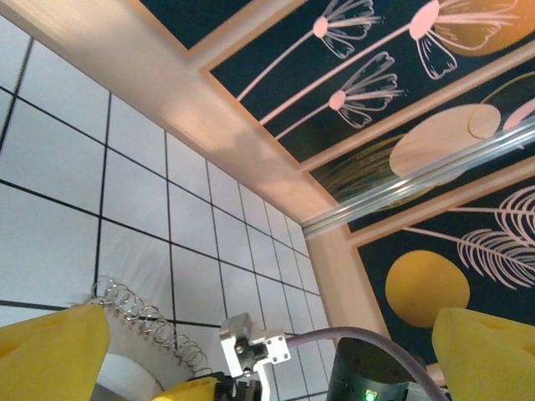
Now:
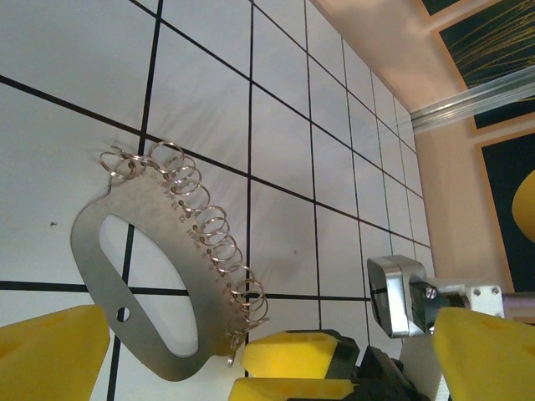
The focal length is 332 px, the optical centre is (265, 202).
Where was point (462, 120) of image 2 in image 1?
[340, 227]
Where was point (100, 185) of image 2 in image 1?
hidden
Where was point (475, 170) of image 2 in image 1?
[355, 265]
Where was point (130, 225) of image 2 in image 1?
hidden
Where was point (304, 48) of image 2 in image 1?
[209, 201]
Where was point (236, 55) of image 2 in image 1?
[158, 225]
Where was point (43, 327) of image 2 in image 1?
on the gripper
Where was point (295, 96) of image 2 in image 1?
[205, 243]
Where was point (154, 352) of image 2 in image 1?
out of view
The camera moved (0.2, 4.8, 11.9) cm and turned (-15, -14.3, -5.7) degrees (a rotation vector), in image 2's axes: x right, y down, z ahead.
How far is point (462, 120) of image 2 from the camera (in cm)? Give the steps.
Match in image 1: (340, 227)
Lens distortion: small
Without the rotation = (340, 227) rotated by (15, 14.3, 5.7) degrees = (438, 150)
Disparity in y = 150 - 120 = 30 px
Pixels from centre = 150 - 202 = -52 px
Depth = (focal length × move down - pixels from centre × move ahead) / disparity = (332 × 4.8 - (-52) × 11.9) / 30 = (1593.6 - (-618.8)) / 30 = 2212.4 / 30 = 73.7 cm
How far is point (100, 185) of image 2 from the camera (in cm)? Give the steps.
Match in image 1: hidden, so can't triangulate
Depth by eye ≈ 19.1 cm
